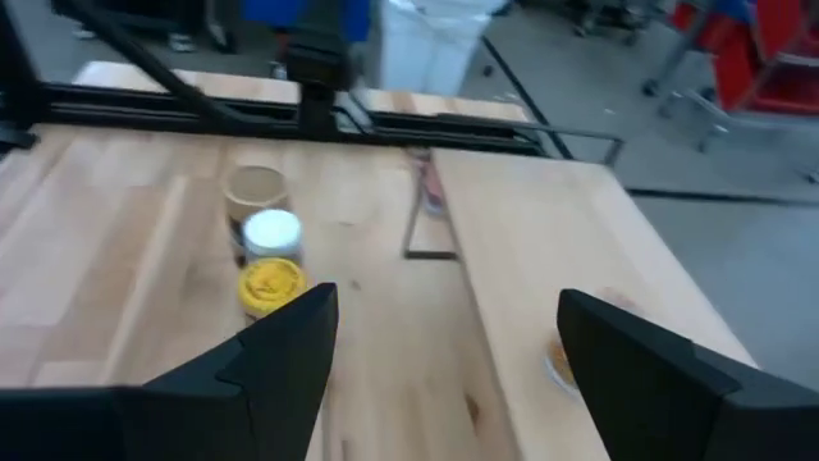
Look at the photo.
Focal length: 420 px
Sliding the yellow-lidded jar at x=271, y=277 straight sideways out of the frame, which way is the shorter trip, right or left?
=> Left
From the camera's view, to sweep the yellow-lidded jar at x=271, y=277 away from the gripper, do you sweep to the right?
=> No
